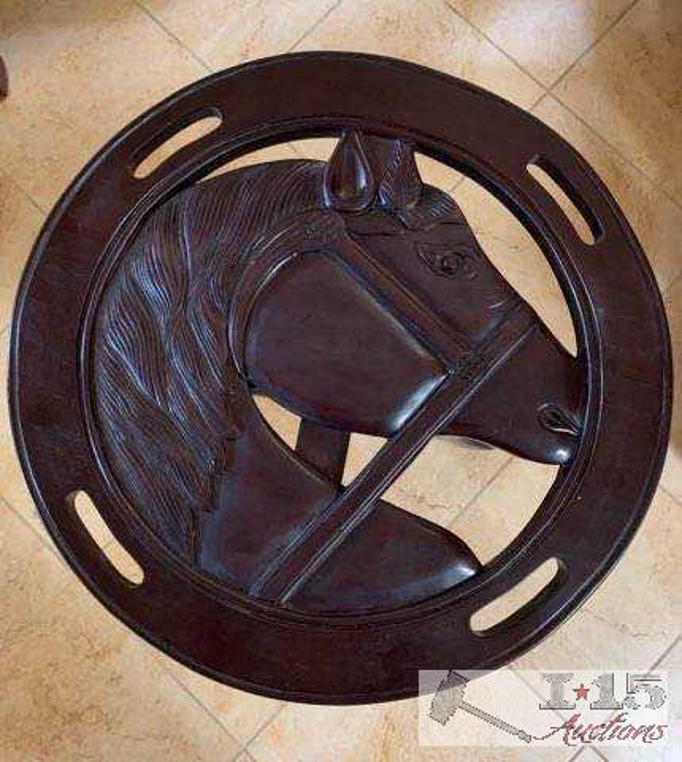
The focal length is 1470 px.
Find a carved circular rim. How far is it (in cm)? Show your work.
Location: (576, 267)
Edges: (19, 310), (662, 443)
Size in the image = sqrt((662 - 19)^2 + (443 - 310)^2) = 657 px
Actual size ≈ 56.2 cm
Depth = focal length * actual size / size in the image = 1470 * 56.2 / 657 = 125.7 cm
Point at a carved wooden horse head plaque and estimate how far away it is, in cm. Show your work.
Location: (335, 359)
Edges: (16, 335), (668, 421)
Size in the image = sqrt((668 - 16)^2 + (421 - 335)^2) = 658 px
Actual size ≈ 55.8 cm
Depth = focal length * actual size / size in the image = 1470 * 55.8 / 658 = 124.7 cm
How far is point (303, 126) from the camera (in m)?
1.295
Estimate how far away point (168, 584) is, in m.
1.239
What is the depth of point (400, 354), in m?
1.240
